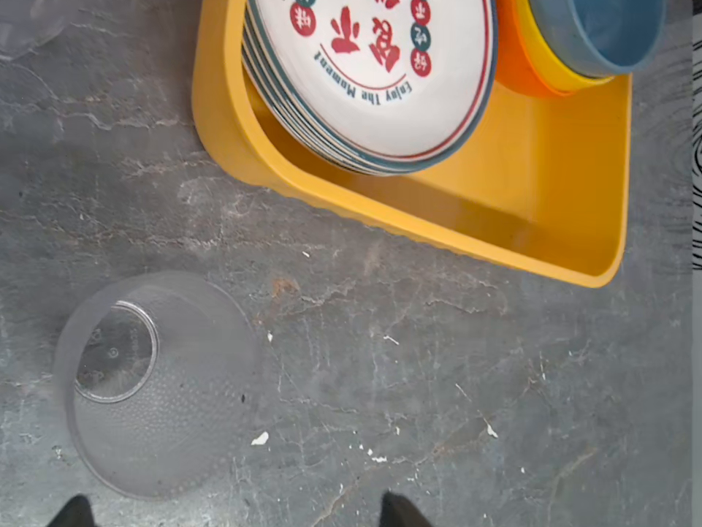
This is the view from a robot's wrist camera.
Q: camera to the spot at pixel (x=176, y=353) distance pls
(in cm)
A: 23.8 centimeters
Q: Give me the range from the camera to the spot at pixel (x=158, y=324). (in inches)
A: 9.3 inches
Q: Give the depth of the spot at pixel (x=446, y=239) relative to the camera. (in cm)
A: 27.8 centimeters
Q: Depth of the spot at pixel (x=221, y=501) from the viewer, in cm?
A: 26.4 centimeters
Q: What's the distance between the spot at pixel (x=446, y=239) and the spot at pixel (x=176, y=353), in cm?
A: 15.2 centimeters
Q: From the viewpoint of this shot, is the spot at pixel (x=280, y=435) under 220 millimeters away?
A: No
